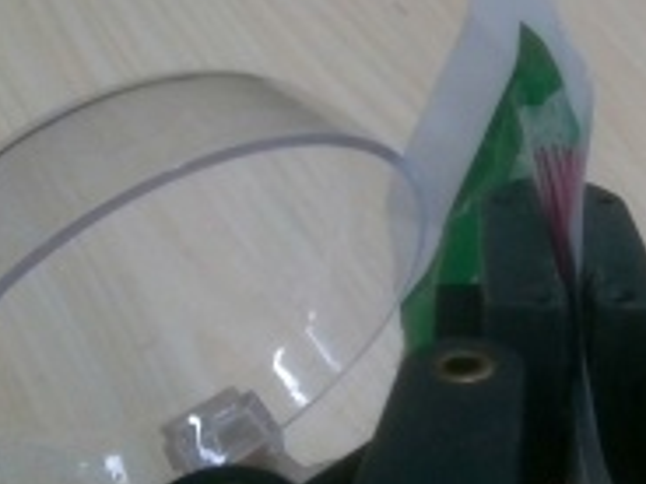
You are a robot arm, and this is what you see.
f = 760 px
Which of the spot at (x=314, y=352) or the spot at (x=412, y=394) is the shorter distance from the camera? the spot at (x=412, y=394)
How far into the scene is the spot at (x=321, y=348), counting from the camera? 5.8 in
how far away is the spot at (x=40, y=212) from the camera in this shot 3.5 in
